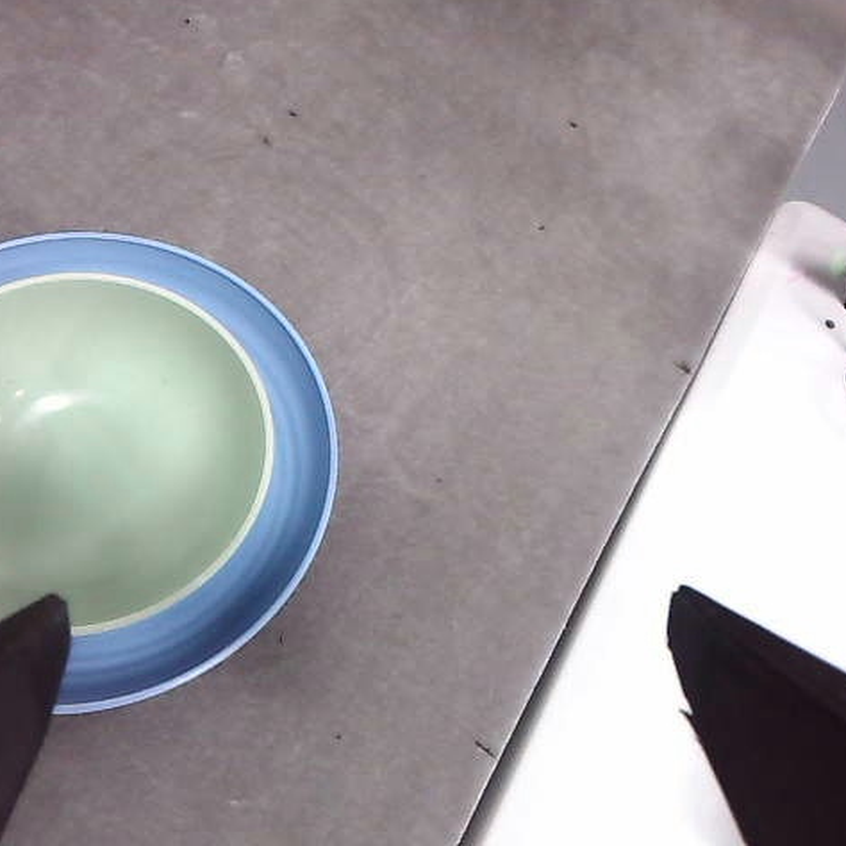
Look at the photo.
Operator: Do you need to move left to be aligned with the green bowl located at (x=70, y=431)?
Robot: Yes
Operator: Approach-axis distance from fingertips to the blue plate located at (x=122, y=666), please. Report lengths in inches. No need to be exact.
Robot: Close to 6 inches.
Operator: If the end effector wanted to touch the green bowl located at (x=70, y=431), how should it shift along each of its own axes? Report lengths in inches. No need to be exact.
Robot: Move 5 inches left, 2 inches down and 9 inches forward.
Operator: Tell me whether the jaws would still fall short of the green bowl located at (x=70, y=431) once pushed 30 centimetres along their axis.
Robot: No
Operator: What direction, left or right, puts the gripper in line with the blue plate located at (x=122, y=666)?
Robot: Left!
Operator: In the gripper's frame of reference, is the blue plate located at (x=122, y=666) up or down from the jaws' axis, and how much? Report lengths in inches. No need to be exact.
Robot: It's 5 inches down.
